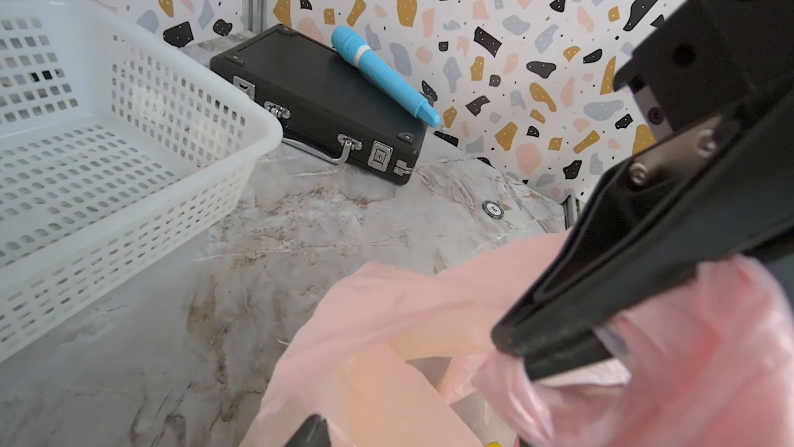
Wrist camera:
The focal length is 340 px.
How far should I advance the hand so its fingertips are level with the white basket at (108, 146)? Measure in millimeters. The white basket at (108, 146): 298 millimeters.
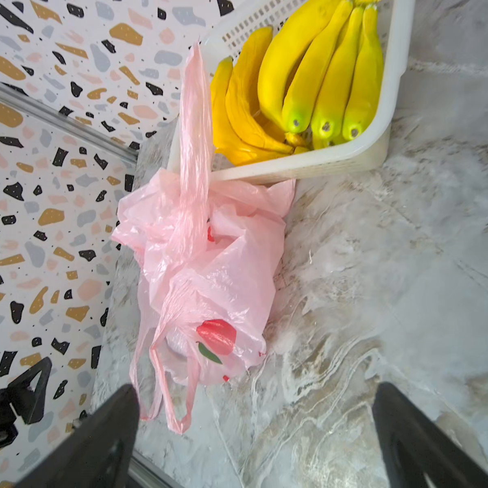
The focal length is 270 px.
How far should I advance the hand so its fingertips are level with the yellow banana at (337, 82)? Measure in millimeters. The yellow banana at (337, 82): 242 millimeters.
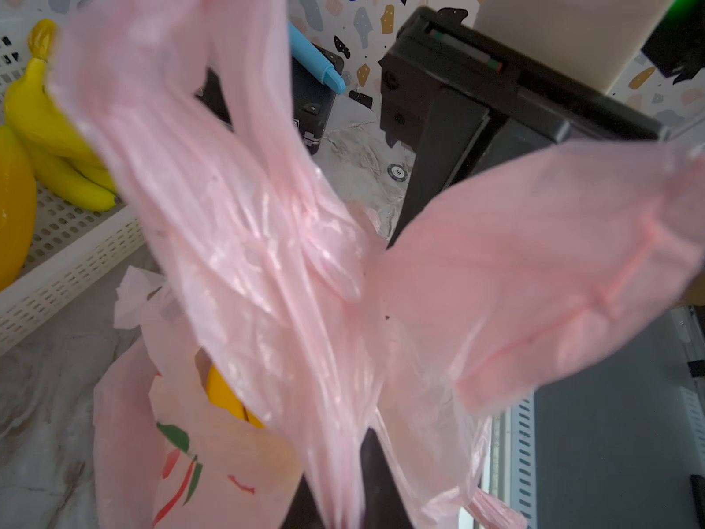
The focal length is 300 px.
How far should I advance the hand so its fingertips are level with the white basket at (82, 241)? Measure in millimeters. The white basket at (82, 241): 161 millimeters.
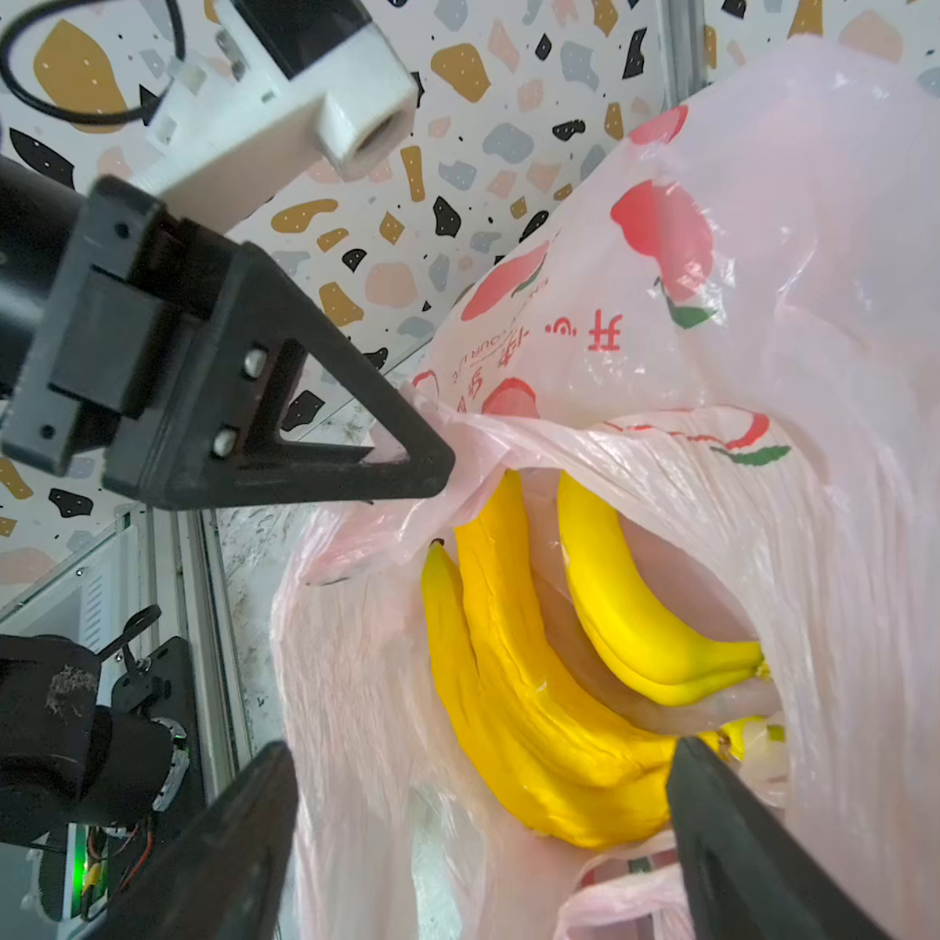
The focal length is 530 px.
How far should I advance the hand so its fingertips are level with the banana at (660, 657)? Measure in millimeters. The banana at (660, 657): 132 millimeters.
